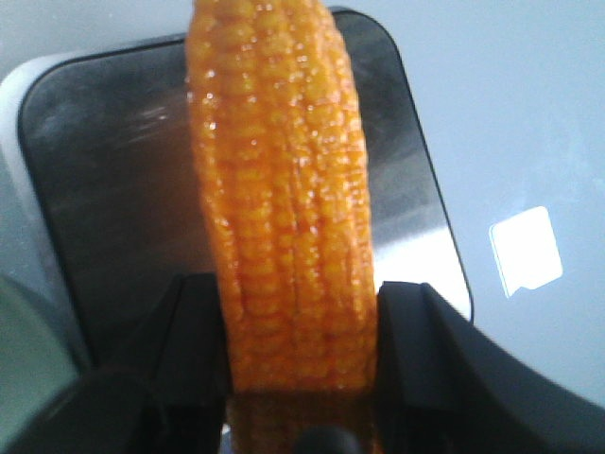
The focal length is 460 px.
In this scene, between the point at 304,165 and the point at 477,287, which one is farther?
the point at 477,287

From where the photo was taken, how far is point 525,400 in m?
0.068

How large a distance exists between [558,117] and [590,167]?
1.50 inches

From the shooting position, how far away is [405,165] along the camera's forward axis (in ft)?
0.597

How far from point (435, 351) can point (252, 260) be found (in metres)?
0.040

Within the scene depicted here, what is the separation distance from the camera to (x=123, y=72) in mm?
143

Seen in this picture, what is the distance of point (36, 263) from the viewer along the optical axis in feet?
0.500

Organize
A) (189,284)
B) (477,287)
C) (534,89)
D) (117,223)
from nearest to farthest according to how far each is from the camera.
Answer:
(189,284)
(117,223)
(477,287)
(534,89)

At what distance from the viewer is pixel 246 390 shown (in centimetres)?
9.8

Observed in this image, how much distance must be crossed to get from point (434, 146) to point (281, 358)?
0.170 m

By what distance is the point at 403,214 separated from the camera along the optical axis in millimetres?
180

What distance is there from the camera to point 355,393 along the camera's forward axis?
9.8 centimetres

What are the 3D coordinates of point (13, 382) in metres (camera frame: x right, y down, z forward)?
(-0.088, 0.054, 0.142)

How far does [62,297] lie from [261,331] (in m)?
0.072

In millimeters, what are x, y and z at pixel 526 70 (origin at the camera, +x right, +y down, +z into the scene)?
(128, -78, 268)

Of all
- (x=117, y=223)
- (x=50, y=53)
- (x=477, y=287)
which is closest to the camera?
(x=117, y=223)

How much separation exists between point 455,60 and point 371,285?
18.7 centimetres

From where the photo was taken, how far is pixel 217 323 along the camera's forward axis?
95 mm

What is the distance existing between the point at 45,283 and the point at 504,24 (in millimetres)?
260

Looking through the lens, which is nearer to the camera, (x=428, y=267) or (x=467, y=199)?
(x=428, y=267)

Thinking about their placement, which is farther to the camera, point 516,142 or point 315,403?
point 516,142

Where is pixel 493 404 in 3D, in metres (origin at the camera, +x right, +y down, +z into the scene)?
(0.028, 0.029, 0.069)

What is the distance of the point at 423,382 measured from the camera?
8.3 cm
